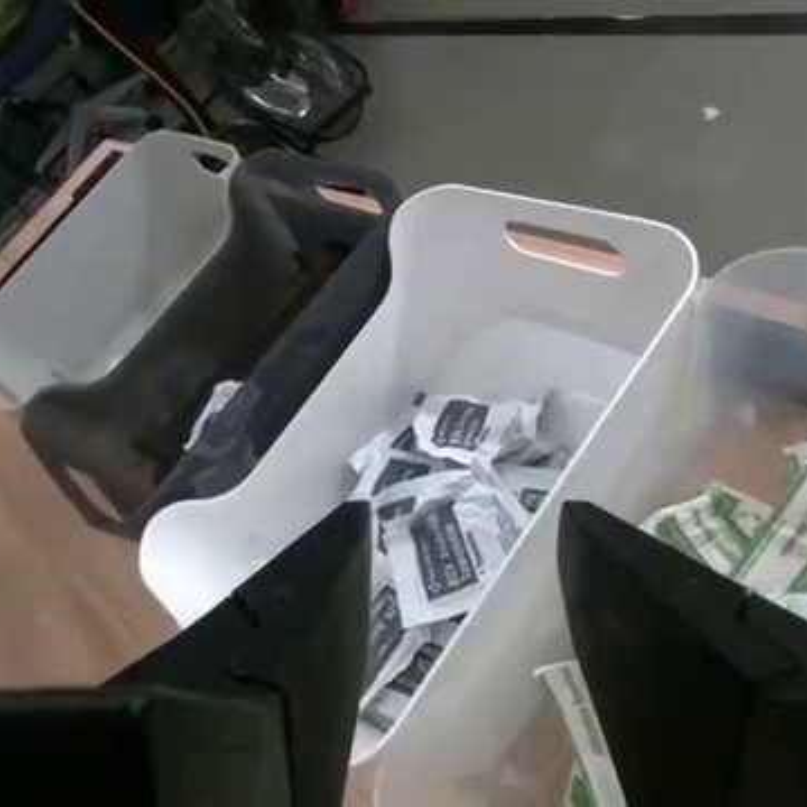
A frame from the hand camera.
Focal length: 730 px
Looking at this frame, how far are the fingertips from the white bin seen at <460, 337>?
9 inches away.

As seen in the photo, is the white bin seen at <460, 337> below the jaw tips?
No.

